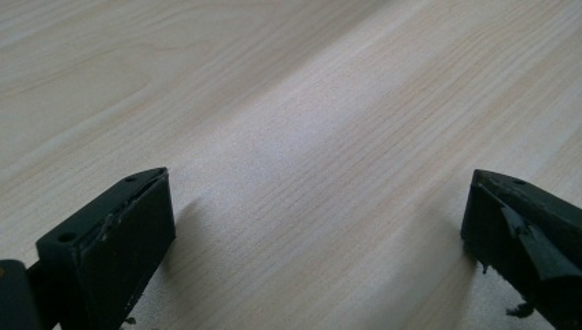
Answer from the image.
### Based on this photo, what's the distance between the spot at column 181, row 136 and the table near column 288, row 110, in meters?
They're about 0.043 meters apart.

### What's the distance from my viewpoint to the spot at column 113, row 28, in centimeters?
Depth: 13.8 centimeters.

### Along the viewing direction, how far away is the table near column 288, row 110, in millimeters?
Depth: 119 millimeters.

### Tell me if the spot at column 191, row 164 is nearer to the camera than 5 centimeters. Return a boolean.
False

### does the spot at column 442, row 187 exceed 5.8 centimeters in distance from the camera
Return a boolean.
True

